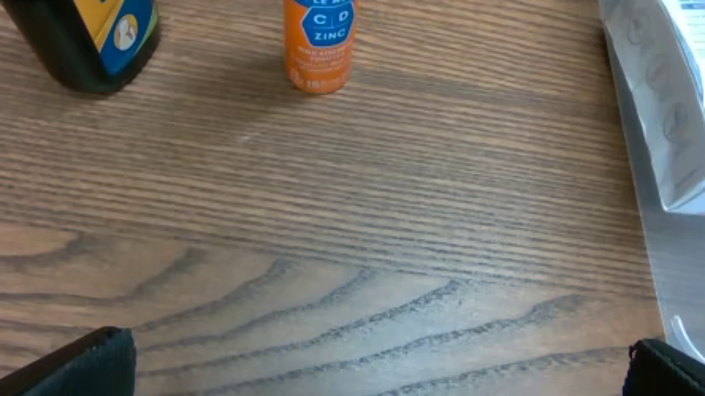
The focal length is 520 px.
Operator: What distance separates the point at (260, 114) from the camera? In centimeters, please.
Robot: 21.0 cm
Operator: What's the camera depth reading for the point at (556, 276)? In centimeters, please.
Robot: 19.2 cm
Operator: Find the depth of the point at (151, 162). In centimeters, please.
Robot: 19.7 cm
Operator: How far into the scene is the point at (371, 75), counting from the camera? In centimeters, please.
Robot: 22.4 cm
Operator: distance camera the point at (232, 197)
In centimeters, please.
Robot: 19.4 cm
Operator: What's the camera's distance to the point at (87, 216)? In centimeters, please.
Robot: 18.7 cm
